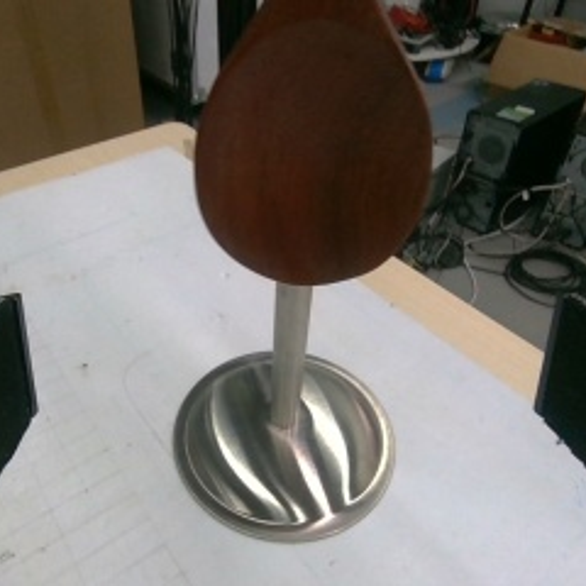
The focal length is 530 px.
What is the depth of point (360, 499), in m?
0.318
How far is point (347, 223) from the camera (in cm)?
17.6
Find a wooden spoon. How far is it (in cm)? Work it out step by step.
Pixel: (316, 133)
Opposite edges: (198, 142), (430, 142)
Size in the image = 430 - 198 = 232 px
True size ≈ 7.1 cm
Distance from the camera = focal length * true size / size in the image = 530 * 7.1 / 232 = 16.2 cm
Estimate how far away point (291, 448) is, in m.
0.344
